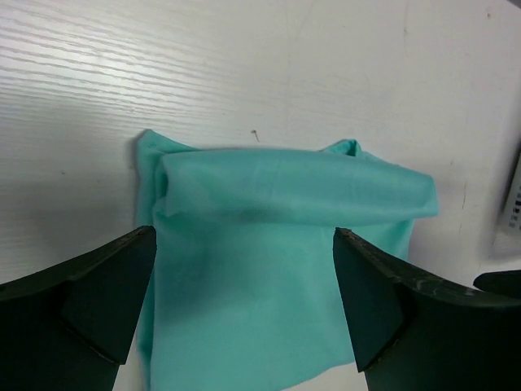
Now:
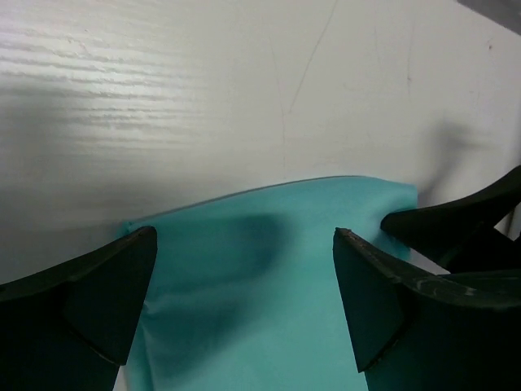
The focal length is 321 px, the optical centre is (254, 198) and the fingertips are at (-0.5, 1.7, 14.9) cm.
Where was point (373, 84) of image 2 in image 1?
[370, 30]
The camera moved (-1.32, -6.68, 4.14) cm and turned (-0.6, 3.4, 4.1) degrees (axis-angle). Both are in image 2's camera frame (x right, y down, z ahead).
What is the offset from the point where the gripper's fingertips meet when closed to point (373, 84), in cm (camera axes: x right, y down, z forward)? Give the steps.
Match in image 1: (370, 30)
Lens distortion: small
Corrected for the turn = (370, 30) rotated by (0.6, -3.4, -4.1) degrees = (337, 22)
Disparity in y = 22 - 84 = -62 px
Pixels from centre = 22 - 198 = -176 px
Depth = (focal length * move down - pixels from centre * move ahead) / disparity = (321 * (-6.68) - (-176) * 4.14) / (-62) = (-2144.28 - (-728.64)) / (-62) = -1415.64 / (-62) = 22.8 cm
Right of the camera: about 8.5 cm
Down from the camera: about -8.2 cm
Offset = (right, down, depth) - fingertips = (8.5, -8.2, 22.8) - (-0.5, 1.7, 14.9) = (9.0, -9.9, 7.9) cm
If I closed now, would that point be between the fingertips? no
